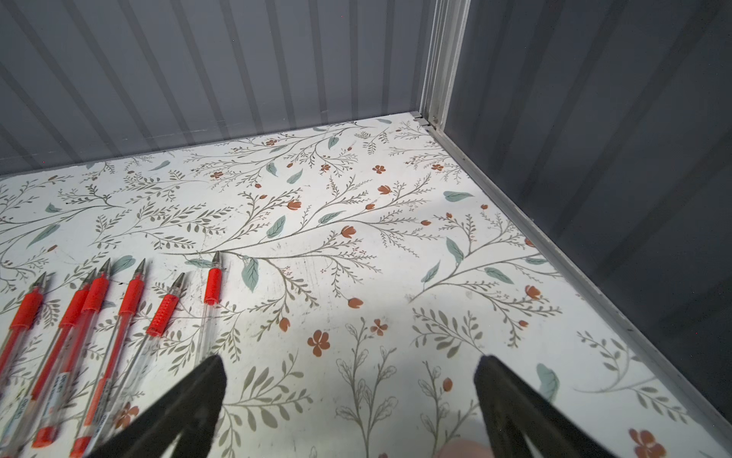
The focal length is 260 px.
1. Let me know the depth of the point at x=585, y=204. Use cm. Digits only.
25.2
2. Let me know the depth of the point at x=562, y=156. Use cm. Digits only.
26.6
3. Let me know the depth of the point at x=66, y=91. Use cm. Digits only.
34.8
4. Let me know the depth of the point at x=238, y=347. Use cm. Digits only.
18.9
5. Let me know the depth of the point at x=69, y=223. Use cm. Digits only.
28.4
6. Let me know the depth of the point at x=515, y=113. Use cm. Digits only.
31.5
